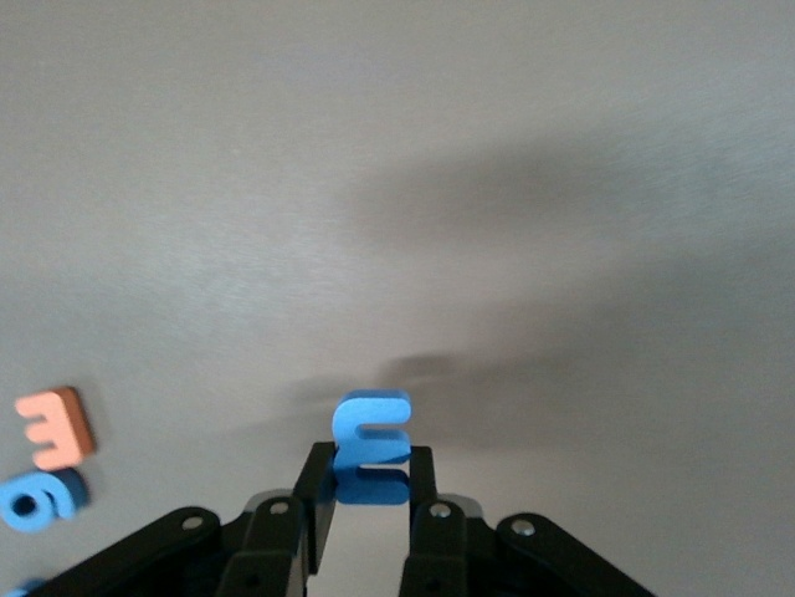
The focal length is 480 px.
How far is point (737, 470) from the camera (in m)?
0.20
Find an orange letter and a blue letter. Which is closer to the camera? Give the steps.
Orange letter: pixel (65, 429), depth ≈ 20.1 cm
Blue letter: pixel (363, 407), depth ≈ 14.5 cm
Compare the depths: 14.5 < 20.1
Answer: blue letter
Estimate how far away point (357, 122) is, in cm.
18.4
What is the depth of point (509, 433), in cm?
19.8
